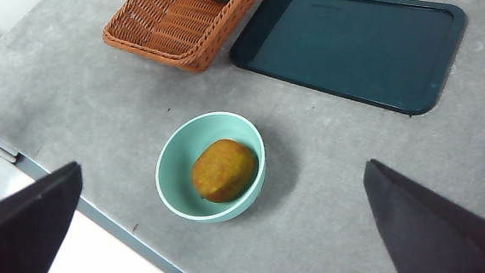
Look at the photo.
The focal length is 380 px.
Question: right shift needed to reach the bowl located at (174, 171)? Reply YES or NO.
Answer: NO

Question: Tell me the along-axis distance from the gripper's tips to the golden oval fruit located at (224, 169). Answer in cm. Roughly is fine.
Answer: Around 24 centimeters

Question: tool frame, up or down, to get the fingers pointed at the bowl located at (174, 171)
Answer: Down

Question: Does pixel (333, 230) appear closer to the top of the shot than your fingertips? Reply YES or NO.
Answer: NO

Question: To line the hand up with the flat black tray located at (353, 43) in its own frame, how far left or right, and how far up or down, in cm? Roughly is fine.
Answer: Right by 17 centimeters, down by 6 centimeters

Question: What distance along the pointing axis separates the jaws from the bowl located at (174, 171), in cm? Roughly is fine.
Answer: Around 26 centimeters

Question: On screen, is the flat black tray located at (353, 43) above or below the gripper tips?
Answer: Above

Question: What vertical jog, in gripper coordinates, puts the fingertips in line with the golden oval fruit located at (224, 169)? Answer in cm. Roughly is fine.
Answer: Down by 16 centimeters

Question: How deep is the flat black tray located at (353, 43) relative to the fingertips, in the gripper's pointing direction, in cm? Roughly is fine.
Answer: Around 37 centimeters

